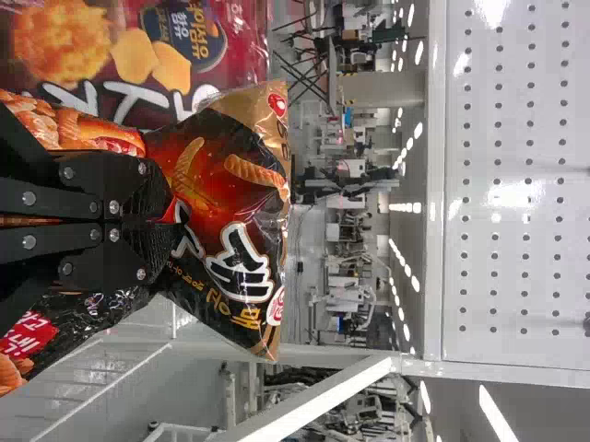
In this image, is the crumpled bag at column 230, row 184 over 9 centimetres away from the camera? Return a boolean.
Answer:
True
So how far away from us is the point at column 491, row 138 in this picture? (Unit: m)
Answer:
Roughly 0.31 metres
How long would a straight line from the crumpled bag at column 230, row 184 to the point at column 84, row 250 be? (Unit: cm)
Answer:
Roughly 8 centimetres
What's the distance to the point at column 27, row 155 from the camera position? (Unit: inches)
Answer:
Roughly 4 inches
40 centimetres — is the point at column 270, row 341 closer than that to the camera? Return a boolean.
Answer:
True
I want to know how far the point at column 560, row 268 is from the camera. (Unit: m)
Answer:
Roughly 0.30 metres
